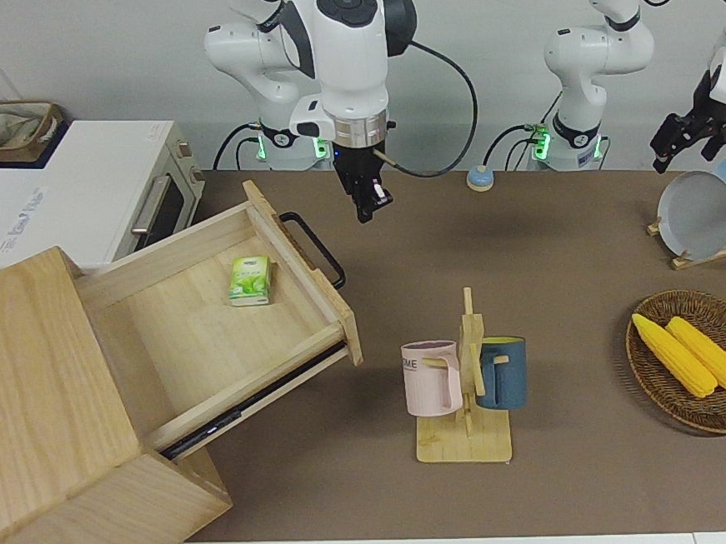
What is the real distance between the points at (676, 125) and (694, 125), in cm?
3.1
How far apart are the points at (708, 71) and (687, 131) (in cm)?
8.8
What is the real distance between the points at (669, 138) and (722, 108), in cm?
7.2
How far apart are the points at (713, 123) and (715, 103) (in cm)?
5.4
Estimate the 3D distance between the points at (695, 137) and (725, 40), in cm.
13.9
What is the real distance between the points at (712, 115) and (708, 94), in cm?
2.9
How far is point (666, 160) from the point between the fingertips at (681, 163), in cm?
5.8
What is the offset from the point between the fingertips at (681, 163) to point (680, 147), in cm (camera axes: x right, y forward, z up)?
-3.1, -6.2, 1.1
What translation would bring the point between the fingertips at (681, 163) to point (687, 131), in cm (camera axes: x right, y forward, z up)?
-2.3, -6.7, 3.4
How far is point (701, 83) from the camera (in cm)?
68.4
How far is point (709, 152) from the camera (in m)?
0.80
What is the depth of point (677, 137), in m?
0.71
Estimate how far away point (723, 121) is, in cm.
68.3
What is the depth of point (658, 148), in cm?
73.9
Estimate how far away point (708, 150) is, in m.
0.80
